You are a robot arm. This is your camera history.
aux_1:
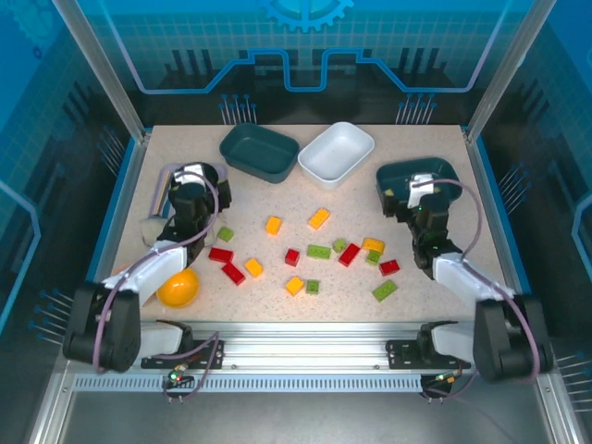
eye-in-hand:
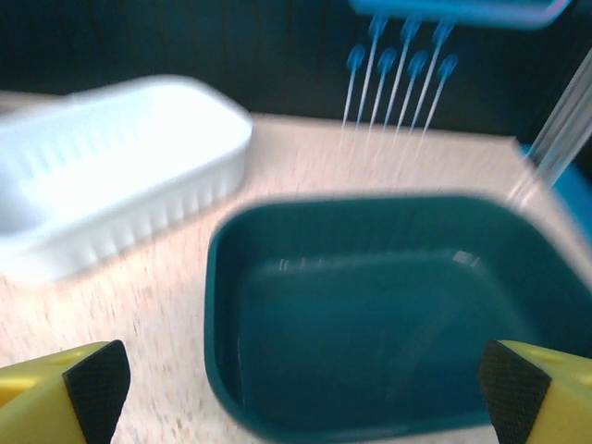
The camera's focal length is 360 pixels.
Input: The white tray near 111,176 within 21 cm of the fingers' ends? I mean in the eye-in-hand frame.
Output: No
